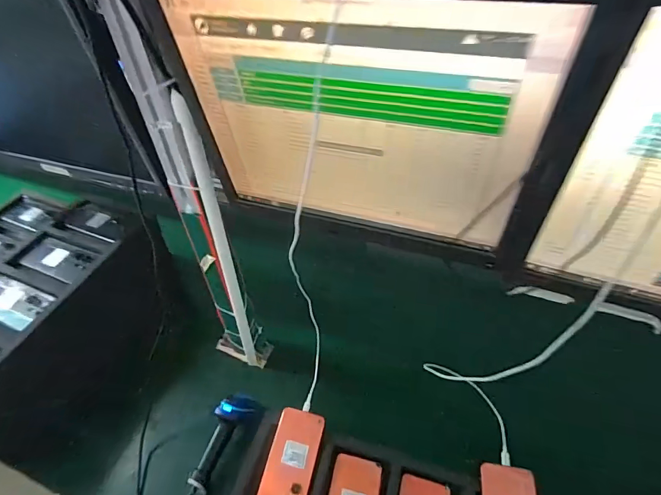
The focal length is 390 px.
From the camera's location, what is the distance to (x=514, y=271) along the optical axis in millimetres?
459

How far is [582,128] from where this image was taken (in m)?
0.312

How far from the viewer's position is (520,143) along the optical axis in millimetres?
336

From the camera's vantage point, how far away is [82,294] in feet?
2.530

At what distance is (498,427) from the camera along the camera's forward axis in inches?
26.78

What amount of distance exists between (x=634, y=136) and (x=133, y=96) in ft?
1.676

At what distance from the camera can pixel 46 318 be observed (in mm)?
725

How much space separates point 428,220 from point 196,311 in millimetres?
661

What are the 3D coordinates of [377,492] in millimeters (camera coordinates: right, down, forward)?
(73, 388, 657)

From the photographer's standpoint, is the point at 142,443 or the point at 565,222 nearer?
the point at 565,222

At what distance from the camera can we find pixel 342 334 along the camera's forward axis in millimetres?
762

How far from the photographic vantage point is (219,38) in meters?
0.350

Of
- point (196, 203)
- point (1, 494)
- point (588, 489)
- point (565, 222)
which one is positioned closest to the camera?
point (565, 222)

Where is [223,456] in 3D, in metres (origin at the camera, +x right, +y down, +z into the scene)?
(-0.187, 0.361, 0.706)

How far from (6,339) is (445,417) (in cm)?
76.5

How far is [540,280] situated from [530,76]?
0.801 ft

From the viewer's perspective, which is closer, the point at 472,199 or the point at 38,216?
the point at 472,199

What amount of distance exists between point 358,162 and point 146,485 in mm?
686

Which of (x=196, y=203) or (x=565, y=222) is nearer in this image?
(x=565, y=222)

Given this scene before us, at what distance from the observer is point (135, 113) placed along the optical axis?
48.1 centimetres

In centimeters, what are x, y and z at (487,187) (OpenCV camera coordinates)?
(15.1, -6.0, 38.3)

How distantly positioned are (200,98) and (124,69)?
0.353 feet

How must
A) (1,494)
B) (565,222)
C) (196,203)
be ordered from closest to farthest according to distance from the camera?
(565,222)
(196,203)
(1,494)
